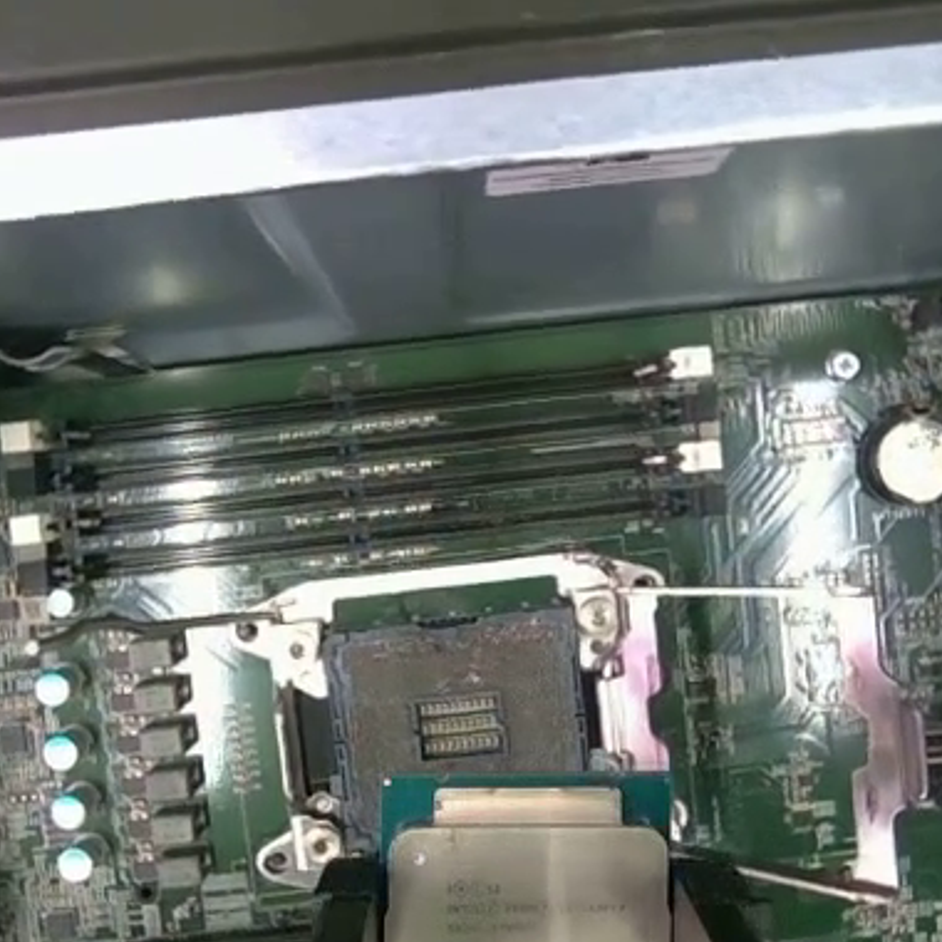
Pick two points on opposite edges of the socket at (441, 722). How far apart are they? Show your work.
Real size ≈ 5.8 cm
Edge pixels: (338, 736), (584, 704)
Size in the image = sqrt((584 - 338)^2 + (736 - 704)^2) = 248 px
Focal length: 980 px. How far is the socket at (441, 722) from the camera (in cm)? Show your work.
Distance from the camera = focal length * real size / size in the image = 980 * 5.8 / 248 = 22.9 cm
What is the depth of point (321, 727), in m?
0.233
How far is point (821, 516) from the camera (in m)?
0.234
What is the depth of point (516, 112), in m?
0.082
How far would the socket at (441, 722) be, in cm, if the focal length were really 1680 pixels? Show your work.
Distance from the camera = focal length * real size / size in the image = 1680 * 5.8 / 248 = 39.3 cm
